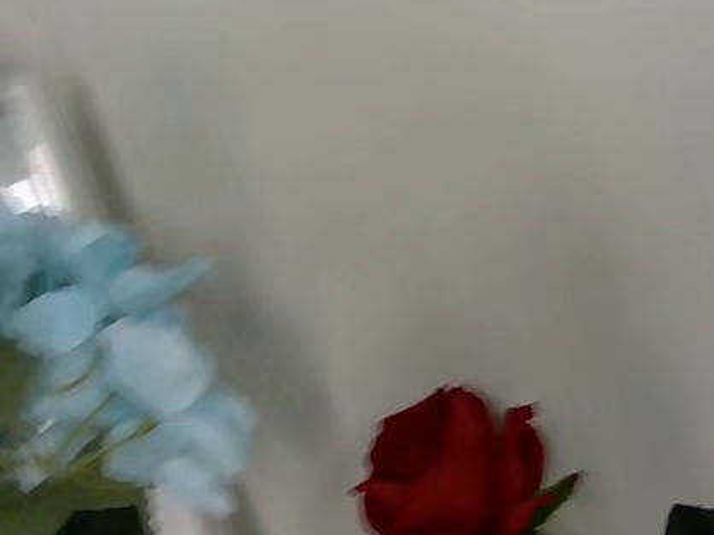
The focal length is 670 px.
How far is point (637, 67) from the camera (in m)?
0.376
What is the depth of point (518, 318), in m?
0.336
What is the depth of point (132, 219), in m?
0.323
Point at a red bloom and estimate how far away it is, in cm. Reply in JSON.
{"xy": [453, 489], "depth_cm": 25.8}
